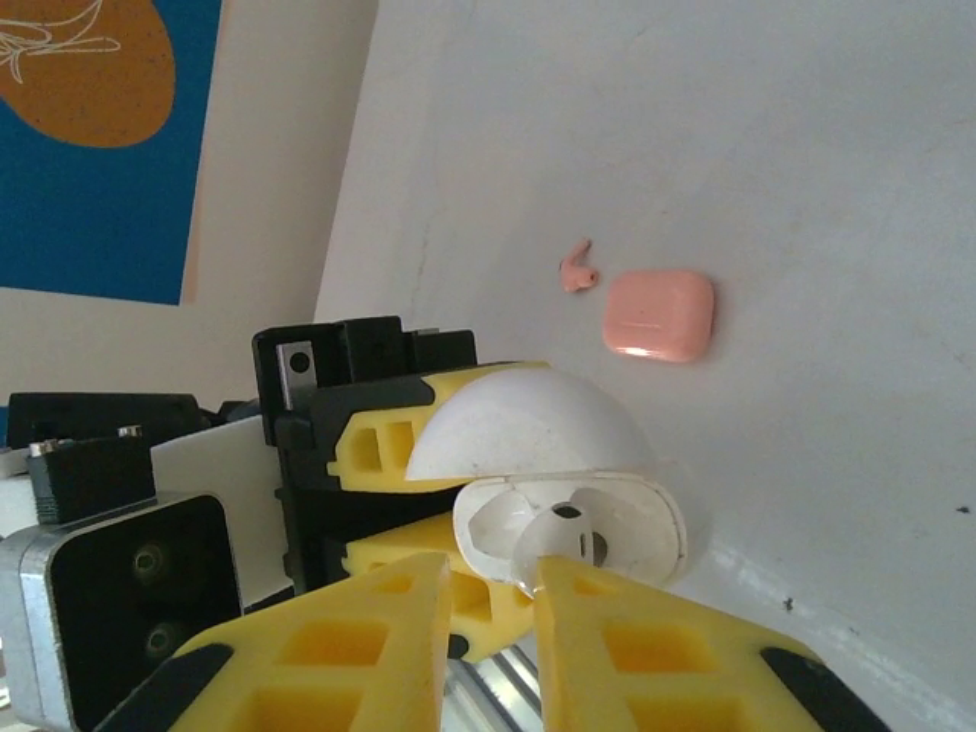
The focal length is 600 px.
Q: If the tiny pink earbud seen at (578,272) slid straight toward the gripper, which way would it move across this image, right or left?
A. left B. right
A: A. left
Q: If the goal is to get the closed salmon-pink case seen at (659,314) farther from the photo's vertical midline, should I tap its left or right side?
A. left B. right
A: A. left
